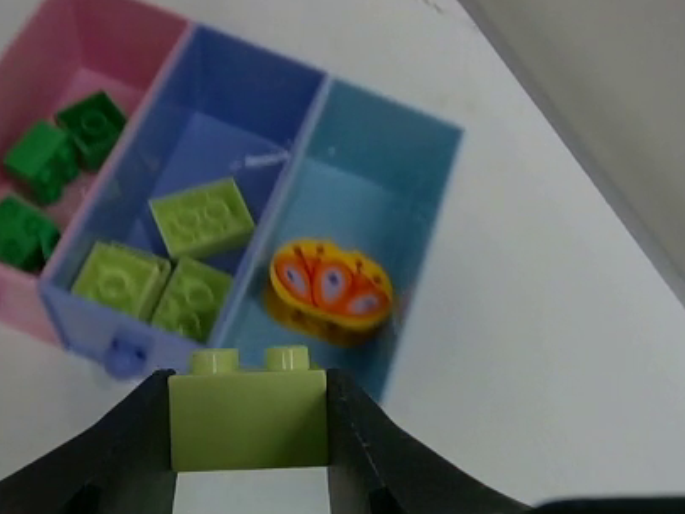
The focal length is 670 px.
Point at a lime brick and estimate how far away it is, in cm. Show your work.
Pixel: (203, 218)
Endpoints: (160, 234), (246, 207)
Span in the image = sqrt((246 - 160)^2 + (234 - 207)^2) = 90 px
True span: about 4.8 cm
Distance = focal length * true span / span in the image = 670 * 4.8 / 90 = 35.7 cm
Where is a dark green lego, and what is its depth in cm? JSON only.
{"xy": [16, 234], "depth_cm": 33.4}
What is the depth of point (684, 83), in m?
0.395
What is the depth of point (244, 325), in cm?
34.5
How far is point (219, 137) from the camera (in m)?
0.397
